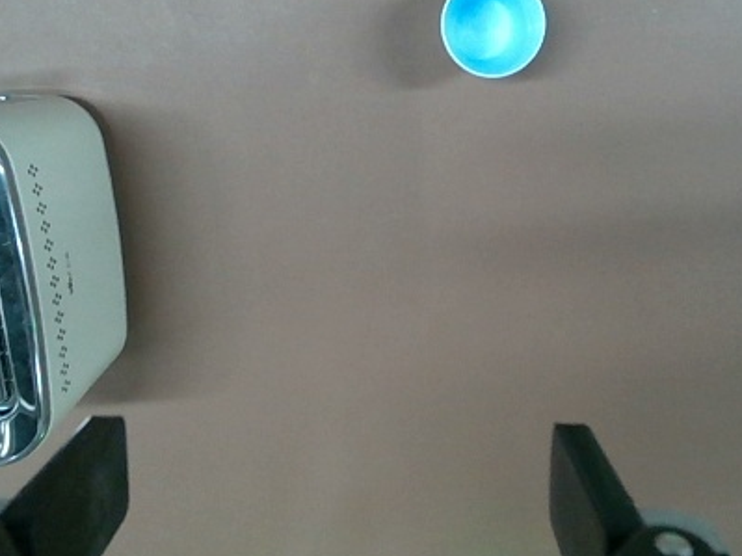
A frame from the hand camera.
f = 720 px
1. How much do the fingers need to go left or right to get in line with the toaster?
Left 8.8 inches.
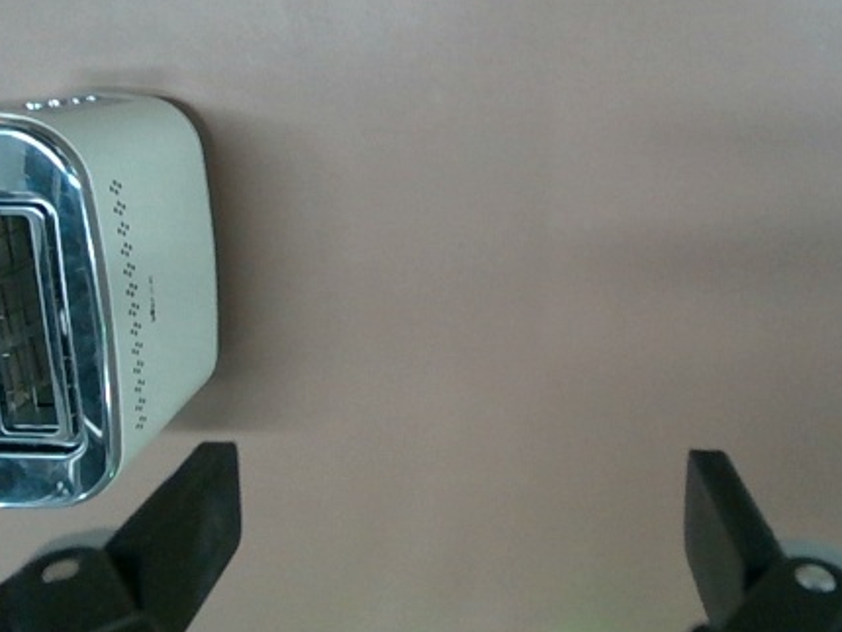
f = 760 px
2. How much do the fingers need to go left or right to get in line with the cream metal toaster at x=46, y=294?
Left 10.5 inches.
